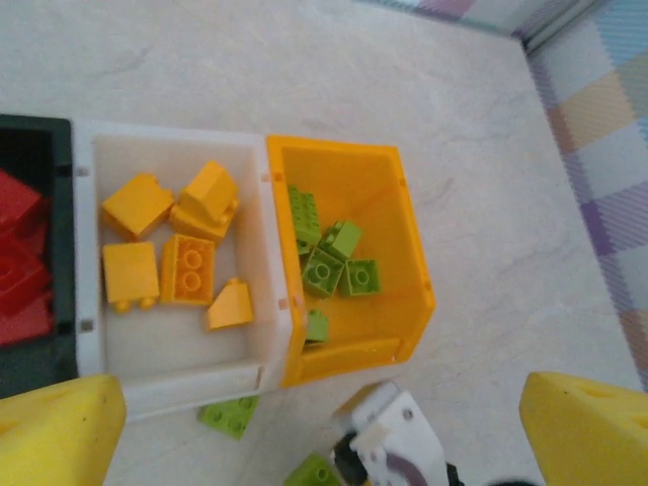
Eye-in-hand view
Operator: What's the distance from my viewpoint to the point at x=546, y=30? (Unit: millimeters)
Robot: 657 millimeters
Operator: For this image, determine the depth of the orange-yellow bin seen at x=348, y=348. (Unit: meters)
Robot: 0.305 meters
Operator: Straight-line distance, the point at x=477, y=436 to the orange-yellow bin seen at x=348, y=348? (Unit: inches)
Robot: 7.5 inches
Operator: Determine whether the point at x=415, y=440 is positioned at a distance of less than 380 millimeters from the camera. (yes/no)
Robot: Yes
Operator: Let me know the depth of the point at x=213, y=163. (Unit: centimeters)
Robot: 27.9 centimeters
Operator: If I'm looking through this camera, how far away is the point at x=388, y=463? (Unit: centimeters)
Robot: 20.4 centimeters
